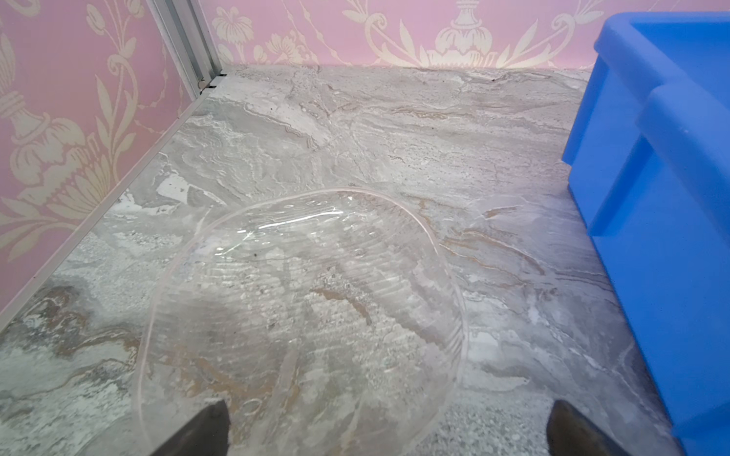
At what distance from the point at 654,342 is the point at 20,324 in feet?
1.03

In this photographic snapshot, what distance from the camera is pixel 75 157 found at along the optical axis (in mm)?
302

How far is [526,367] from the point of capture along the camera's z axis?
0.489ft

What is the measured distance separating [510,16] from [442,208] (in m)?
0.27

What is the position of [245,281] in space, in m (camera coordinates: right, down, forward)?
(-0.069, 0.029, 0.196)

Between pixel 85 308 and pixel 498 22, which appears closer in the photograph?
pixel 85 308

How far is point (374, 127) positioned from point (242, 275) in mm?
165

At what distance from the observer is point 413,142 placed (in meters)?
0.27

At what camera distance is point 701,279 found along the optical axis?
0.11 metres

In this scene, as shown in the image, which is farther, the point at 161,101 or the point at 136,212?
the point at 161,101

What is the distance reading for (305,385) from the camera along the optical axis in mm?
155

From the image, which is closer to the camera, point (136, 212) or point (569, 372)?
point (569, 372)

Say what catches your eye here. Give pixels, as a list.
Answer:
- clear ribbed glass plate [309, 318]

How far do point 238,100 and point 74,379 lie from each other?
0.834ft

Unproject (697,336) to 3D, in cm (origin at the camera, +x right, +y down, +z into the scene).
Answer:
(11.9, 3.6, 10.9)

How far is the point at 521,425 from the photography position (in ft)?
0.44

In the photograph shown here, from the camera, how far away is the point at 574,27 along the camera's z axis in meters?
0.35

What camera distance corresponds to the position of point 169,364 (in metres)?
0.17
